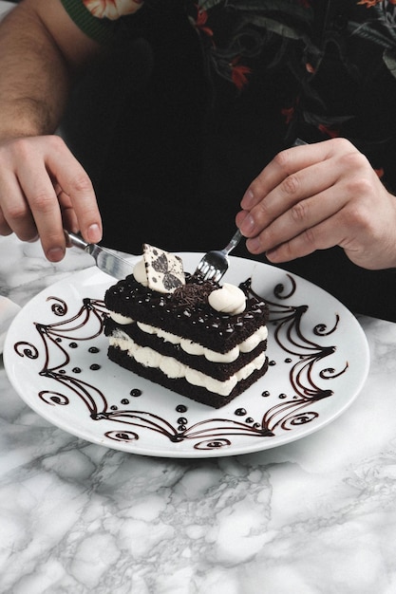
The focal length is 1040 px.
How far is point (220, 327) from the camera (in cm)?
74.3
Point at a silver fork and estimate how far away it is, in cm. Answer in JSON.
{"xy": [219, 256], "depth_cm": 85.7}
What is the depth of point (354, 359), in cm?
76.1
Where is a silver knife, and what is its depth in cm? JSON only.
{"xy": [102, 256], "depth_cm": 81.8}
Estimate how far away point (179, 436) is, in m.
0.70
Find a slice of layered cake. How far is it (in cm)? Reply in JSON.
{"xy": [186, 330], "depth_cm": 75.3}
